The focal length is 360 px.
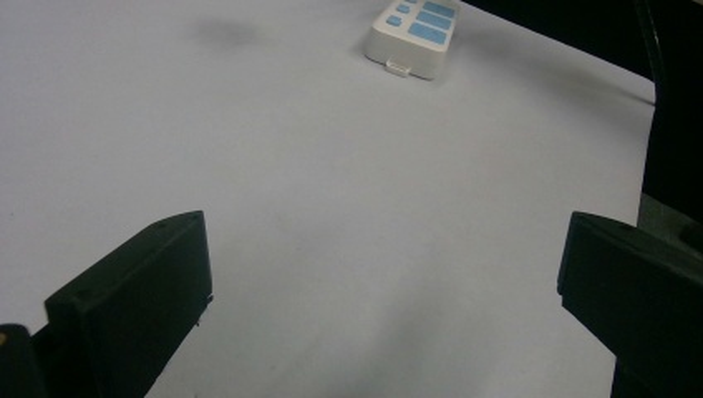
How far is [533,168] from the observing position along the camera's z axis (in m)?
0.265

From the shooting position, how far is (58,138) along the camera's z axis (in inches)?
7.42

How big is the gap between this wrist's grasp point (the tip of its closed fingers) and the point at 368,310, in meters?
0.061

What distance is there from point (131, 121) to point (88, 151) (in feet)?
0.102

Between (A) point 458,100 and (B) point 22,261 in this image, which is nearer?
(B) point 22,261

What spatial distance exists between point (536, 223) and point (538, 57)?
299 millimetres

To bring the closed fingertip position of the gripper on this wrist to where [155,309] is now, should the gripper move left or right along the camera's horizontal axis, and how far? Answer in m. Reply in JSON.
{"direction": "left", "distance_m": 0.047}

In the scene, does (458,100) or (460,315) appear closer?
(460,315)

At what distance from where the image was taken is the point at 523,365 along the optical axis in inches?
6.14

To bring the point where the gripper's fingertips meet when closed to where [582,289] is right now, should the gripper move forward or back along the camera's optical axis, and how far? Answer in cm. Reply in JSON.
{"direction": "back", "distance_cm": 3.6}

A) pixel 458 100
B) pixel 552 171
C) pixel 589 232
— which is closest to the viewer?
pixel 589 232

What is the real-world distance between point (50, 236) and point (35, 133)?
0.240ft

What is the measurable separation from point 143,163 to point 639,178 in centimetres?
35.6

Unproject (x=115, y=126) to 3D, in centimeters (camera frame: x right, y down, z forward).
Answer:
(-13.4, -4.1, 20.3)

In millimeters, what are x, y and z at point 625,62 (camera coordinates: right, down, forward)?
(380, -190, 495)

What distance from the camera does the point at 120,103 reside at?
217 mm

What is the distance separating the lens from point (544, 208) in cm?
23.6

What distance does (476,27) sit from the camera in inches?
18.07

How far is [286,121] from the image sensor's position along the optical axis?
9.42 inches

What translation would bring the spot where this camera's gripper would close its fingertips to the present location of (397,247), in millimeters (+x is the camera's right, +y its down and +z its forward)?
(14, 18, 73)

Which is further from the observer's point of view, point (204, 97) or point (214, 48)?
point (214, 48)

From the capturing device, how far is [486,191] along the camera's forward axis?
0.235m

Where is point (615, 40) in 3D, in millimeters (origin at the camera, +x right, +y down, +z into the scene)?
(363, -218, 490)

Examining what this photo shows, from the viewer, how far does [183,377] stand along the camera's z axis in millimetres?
126

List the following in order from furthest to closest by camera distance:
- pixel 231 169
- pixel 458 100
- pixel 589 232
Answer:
pixel 458 100 → pixel 231 169 → pixel 589 232

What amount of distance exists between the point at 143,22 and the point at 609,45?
57.0 centimetres

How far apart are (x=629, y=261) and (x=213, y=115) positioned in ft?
0.731
